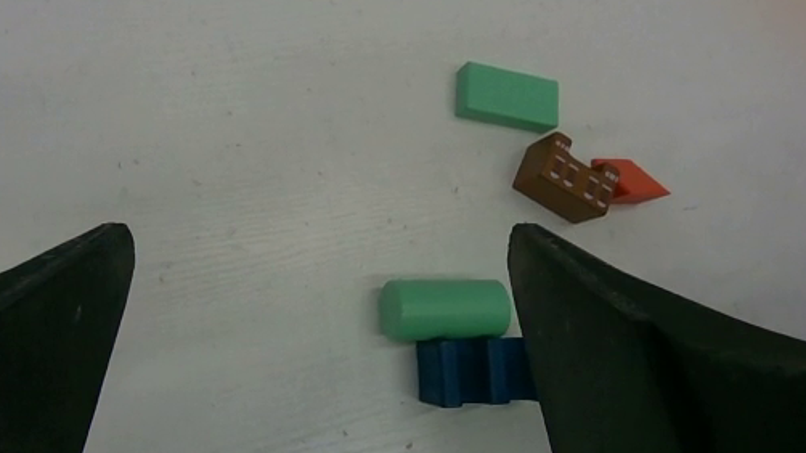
**Can the hand, opened 7 centimeters, get around the green block seen at (493,95)? Return a boolean.**
true

**how big is the green block seen at (493,95) lengthwise
[centimeters] Digits only.**
6.2

**Range to the brown block seen at (575,190)? [centimeters] Digits only.**
33.5

**Give me the depth of the blue notched block seen at (461,371). [centimeters] Digits only.**
29.6

**Estimate depth: the green block seen at (493,95). [centimeters] Digits only.**
35.5

